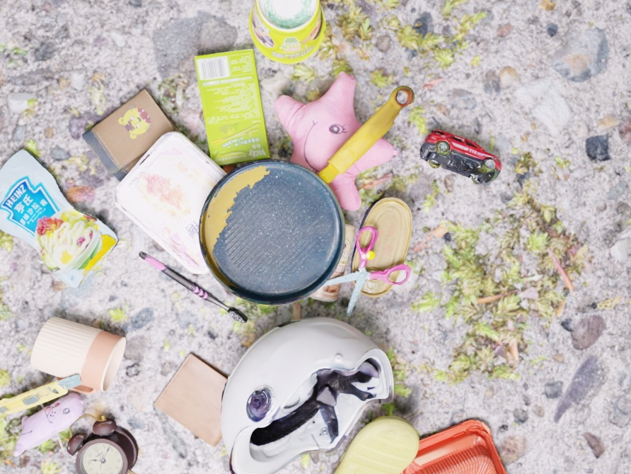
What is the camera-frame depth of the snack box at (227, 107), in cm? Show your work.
Opposite edges: (221, 52), (240, 163)
Real span across the view ≈ 16.2 cm
Apparent span = sqrt((240 - 221)^2 + (163 - 52)^2) = 113 px
Focal length ≈ 650 px
Distance = focal length * real span / apparent span = 650 * 16.2 / 113 = 93.2 cm
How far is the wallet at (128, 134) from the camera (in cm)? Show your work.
Opposite edges: (99, 158), (162, 110)
Real span across the view ≈ 11.4 cm
Apparent span = sqrt((162 - 99)^2 + (158 - 110)^2) = 79 px
Distance = focal length * real span / apparent span = 650 * 11.4 / 79 = 93.8 cm
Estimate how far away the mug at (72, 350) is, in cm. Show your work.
Opposite edges: (34, 342), (118, 369)
Real span across the view ≈ 12.8 cm
Apparent span = sqrt((118 - 34)^2 + (369 - 342)^2) = 88 px
Distance = focal length * real span / apparent span = 650 * 12.8 / 88 = 94.5 cm
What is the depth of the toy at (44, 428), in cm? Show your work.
Opposite edges: (17, 439), (84, 402)
Real span across the view ≈ 11.1 cm
Apparent span = sqrt((84 - 17)^2 + (439 - 402)^2) = 77 px
Distance = focal length * real span / apparent span = 650 * 11.1 / 77 = 93.7 cm
